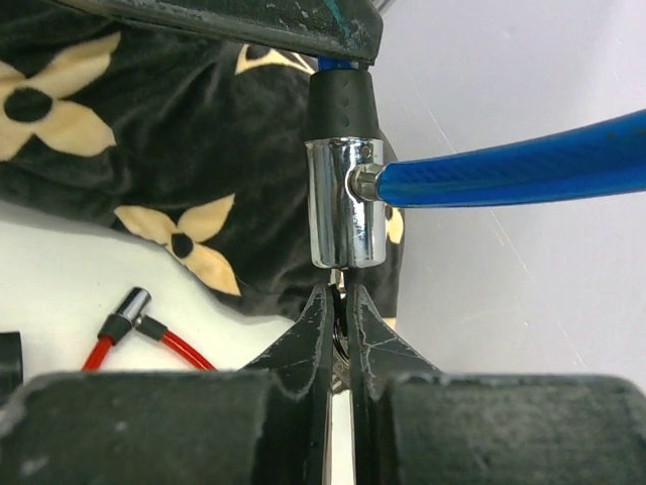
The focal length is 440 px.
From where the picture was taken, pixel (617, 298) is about 52.3 centimeters away.
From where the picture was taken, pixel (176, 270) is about 51.3 centimeters away.
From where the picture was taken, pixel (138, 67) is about 39.5 centimeters away.
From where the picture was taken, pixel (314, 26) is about 12.2 centimeters away.
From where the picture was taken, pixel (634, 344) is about 50.7 centimeters away.
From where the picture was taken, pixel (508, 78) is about 63.1 centimeters away.
